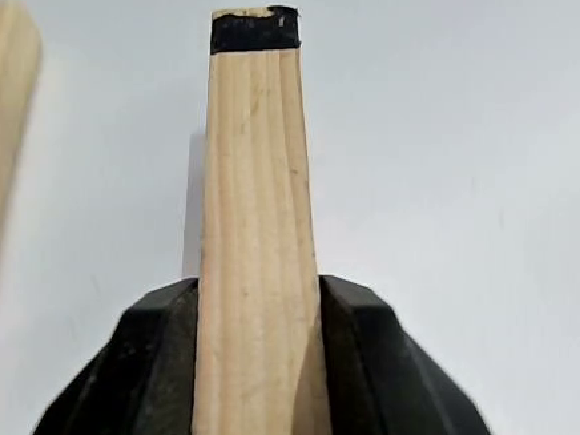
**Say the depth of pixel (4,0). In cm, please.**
17.7 cm

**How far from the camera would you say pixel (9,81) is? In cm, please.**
16.6 cm

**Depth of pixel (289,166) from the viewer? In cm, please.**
10.8 cm

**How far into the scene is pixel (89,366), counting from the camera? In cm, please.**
6.2 cm

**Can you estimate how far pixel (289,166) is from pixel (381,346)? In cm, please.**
5.7 cm

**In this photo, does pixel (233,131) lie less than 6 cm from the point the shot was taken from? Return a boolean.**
false

